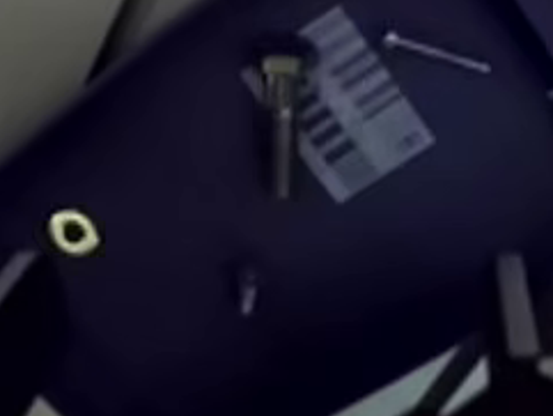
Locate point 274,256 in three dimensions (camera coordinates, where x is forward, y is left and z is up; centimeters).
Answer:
(28.0, 0.1, -1.5)

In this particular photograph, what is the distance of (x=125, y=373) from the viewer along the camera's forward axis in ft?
0.998

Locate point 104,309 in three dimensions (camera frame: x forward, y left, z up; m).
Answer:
(0.296, 0.059, -0.034)

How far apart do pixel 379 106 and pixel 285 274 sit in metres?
0.064

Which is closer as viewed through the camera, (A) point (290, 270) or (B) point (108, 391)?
(A) point (290, 270)

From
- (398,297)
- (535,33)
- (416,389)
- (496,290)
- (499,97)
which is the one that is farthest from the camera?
(416,389)

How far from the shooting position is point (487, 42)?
0.243 meters

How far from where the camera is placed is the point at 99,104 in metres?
0.266

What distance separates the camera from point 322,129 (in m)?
0.260

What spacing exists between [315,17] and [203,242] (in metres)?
0.081

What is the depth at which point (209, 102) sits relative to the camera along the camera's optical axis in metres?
0.261

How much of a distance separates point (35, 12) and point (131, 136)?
4.9 centimetres

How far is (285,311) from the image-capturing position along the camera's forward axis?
28.8 centimetres

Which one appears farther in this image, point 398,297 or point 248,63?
point 398,297

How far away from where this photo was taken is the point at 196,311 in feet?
0.957

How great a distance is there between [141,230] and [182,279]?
0.021 m

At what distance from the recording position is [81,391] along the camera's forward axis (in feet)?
0.980

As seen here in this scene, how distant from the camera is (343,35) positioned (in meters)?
0.247

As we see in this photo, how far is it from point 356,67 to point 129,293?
0.108 meters

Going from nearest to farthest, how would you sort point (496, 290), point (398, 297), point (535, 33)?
point (496, 290)
point (535, 33)
point (398, 297)

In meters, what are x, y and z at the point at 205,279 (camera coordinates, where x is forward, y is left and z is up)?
(0.287, 0.023, -0.023)

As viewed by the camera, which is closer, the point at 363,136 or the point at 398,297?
the point at 363,136

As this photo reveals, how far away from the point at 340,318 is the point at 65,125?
0.354 feet
